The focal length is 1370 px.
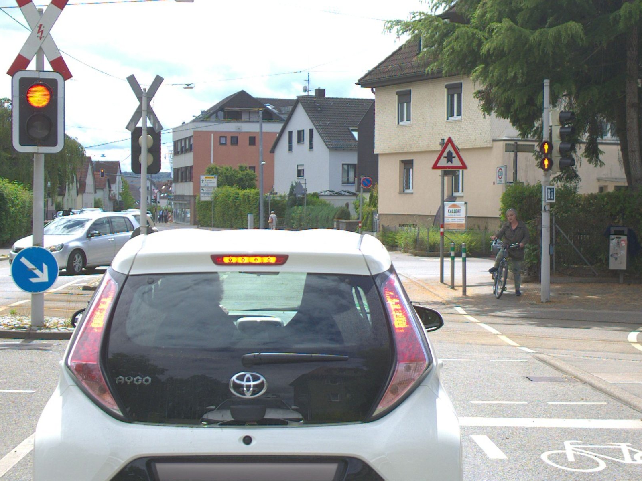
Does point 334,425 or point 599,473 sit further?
point 599,473

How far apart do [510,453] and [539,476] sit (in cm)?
77

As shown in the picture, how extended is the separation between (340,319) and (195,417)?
65 centimetres

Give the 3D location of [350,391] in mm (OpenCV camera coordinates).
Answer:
(108, 541, 4977)

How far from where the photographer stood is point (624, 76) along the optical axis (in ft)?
94.5

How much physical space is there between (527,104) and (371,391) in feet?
70.8

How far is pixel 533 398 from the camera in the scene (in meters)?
12.3

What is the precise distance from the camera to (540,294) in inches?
1049

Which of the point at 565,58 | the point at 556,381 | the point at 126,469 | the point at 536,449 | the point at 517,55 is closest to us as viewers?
the point at 126,469

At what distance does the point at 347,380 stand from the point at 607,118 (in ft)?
86.1

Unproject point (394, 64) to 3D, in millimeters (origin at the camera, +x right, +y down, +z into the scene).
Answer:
(3106, -7374, 57863)

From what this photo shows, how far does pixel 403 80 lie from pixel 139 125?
2770 cm

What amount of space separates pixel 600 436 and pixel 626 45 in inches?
764

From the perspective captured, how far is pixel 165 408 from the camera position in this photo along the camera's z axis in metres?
4.95

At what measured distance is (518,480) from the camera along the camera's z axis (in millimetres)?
8141

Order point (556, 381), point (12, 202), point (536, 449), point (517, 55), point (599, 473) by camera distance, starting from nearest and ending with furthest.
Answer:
point (599, 473)
point (536, 449)
point (556, 381)
point (517, 55)
point (12, 202)

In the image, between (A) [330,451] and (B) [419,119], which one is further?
(B) [419,119]

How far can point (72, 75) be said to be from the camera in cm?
1728

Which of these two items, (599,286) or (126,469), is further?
(599,286)

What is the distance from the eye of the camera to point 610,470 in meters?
8.58

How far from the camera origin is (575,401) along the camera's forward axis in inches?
483

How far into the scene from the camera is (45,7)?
56.6 feet

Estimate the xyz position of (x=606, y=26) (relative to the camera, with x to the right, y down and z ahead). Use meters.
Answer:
(5.41, -4.04, 26.12)
